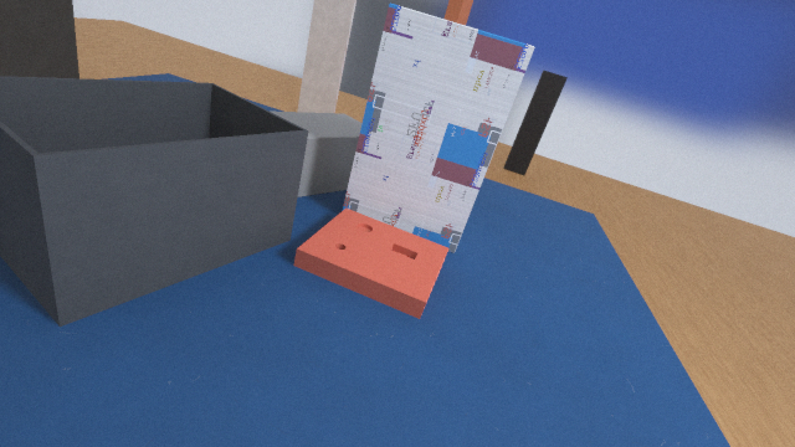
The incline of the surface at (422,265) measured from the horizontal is 1°.
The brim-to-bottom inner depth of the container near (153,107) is 95 mm.
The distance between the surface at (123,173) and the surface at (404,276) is 193 mm.
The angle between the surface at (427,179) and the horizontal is 90°.
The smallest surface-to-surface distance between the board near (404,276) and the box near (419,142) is 7 mm.
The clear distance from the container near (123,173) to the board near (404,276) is 21 mm.
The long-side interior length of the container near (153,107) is 158 mm.
